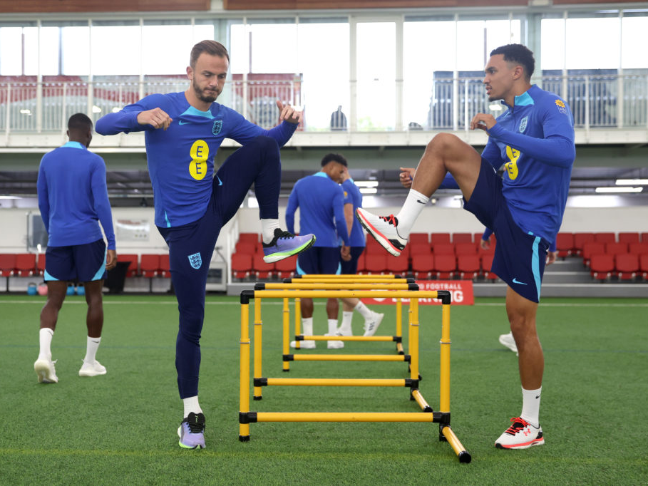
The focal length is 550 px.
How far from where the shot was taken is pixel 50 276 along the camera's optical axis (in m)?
3.77

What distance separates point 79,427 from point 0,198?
21257 mm

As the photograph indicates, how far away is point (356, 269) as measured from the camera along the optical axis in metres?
6.16

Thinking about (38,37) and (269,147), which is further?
(38,37)

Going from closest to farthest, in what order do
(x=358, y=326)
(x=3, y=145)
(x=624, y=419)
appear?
(x=624, y=419) → (x=358, y=326) → (x=3, y=145)

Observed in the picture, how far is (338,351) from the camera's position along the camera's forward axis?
5.23 m

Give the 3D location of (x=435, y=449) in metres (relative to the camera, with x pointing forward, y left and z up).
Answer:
(2.47, -0.50, -0.92)

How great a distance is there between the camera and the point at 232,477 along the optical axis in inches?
82.0

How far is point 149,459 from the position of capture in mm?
2266

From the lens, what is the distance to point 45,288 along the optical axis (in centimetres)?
1306

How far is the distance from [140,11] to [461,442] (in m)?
15.0

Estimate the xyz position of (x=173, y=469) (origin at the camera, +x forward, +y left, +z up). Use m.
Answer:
(2.16, 0.59, -0.89)

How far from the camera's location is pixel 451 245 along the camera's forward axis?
1356 cm

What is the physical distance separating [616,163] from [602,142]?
1.46 m

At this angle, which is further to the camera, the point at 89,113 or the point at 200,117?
the point at 89,113

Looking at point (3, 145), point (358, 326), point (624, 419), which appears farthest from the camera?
point (3, 145)

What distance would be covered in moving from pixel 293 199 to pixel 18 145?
10320 mm

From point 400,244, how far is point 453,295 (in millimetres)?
8042

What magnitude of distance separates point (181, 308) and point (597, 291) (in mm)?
11805

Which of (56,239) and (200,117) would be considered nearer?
(200,117)

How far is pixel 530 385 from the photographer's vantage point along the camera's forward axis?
2584 millimetres

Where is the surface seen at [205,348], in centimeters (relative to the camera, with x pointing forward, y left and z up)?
(522, 112, -100)

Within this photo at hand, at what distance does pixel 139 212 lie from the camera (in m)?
14.3
